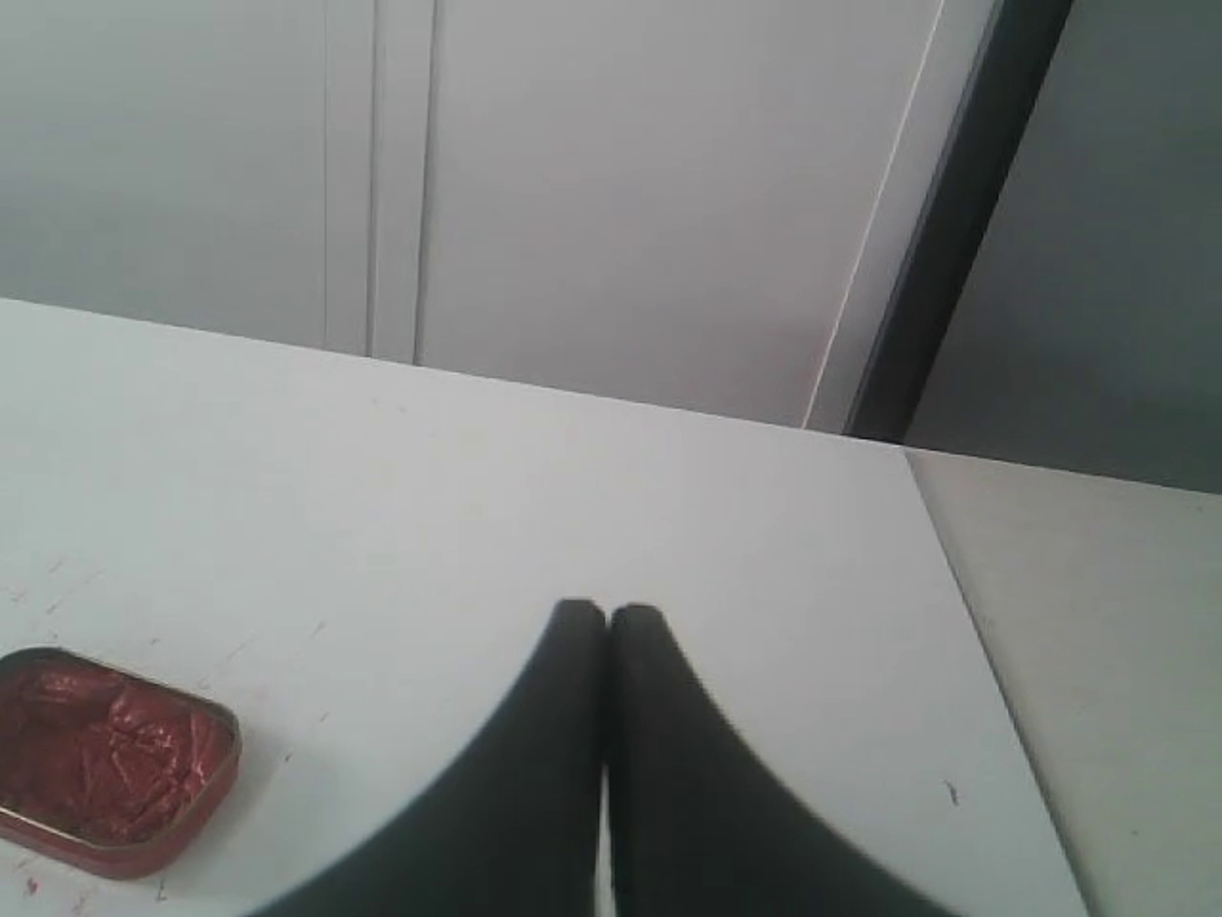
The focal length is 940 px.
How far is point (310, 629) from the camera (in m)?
0.534
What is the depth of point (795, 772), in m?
0.072
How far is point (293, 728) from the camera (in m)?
0.478
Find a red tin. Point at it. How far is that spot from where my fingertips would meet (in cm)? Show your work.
Where the fingertips would meet: pixel (620, 680), depth ≈ 12.0 cm
Red tin: pixel (105, 755), depth ≈ 44.3 cm
Ahead = object depth - fingertip depth = 44.3 - 12.0 = 32.3 cm
Right of the fingertips ≈ -23.6 cm
Down from the fingertips ≈ 12.5 cm
Total distance = √(ahead² + right² + down²) = √(32.3² + (-23.6)² + 12.5²) = 41.9 cm
